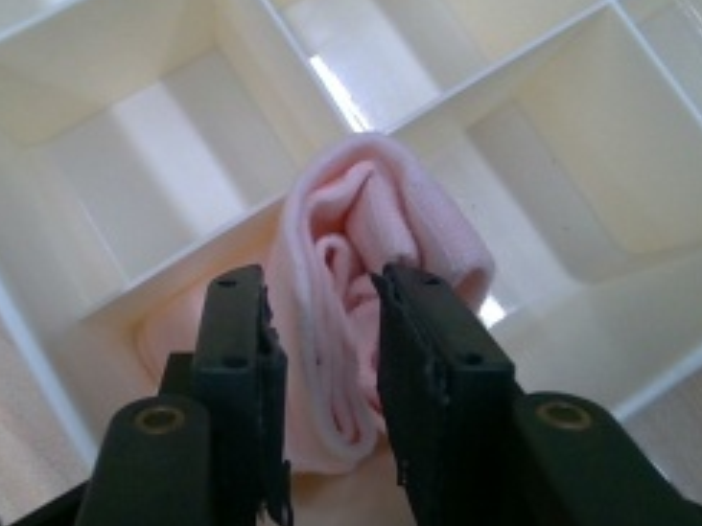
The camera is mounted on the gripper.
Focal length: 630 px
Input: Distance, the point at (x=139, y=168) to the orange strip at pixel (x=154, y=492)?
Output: No orange strip in view
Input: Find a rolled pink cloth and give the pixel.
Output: (x=366, y=260)
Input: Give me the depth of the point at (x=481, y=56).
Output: Approximately 7.2 inches
